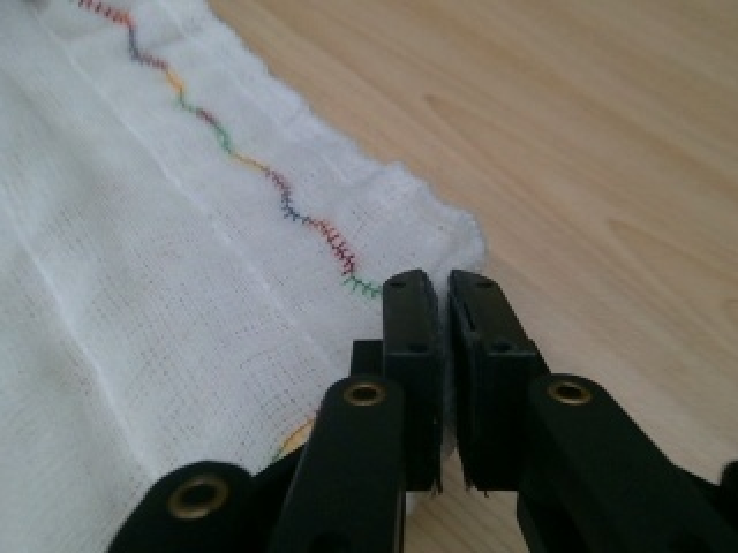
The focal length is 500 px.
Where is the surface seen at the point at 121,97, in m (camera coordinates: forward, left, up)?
(0.179, 0.086, 0.063)

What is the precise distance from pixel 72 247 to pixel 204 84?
3.03 inches

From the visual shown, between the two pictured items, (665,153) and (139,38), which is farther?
(139,38)

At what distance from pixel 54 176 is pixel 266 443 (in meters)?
0.115

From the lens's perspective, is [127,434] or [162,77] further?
[162,77]

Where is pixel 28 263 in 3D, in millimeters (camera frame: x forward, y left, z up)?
(133, 87, 3)

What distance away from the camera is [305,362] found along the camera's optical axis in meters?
0.115

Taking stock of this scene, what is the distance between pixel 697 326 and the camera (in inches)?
5.36

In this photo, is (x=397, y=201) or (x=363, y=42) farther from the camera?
(x=363, y=42)

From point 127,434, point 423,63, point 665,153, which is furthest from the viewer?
point 423,63

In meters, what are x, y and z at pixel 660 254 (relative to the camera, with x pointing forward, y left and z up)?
(0.147, -0.088, 0.007)

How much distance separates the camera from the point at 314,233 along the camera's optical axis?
0.468 feet

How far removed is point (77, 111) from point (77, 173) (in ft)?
0.104

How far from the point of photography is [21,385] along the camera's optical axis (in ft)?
0.365

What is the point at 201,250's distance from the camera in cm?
14.1

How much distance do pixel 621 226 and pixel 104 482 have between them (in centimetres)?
15.0

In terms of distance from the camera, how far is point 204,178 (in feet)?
0.530

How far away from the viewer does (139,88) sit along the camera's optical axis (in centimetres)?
18.0

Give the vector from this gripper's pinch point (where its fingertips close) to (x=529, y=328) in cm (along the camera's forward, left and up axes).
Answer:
(2.6, -3.0, -0.8)

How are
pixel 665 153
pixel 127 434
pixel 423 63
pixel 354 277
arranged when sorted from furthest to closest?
1. pixel 423 63
2. pixel 665 153
3. pixel 354 277
4. pixel 127 434

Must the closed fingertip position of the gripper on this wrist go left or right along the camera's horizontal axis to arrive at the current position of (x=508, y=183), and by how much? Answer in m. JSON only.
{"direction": "right", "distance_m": 0.030}

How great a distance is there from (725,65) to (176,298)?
0.690ft

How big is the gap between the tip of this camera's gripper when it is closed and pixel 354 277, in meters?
0.028

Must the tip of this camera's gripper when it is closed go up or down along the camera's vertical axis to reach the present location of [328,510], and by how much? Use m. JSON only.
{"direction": "down", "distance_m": 0.017}

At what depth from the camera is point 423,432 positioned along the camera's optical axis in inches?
2.97

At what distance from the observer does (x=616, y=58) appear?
185 mm

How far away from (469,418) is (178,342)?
0.071 meters
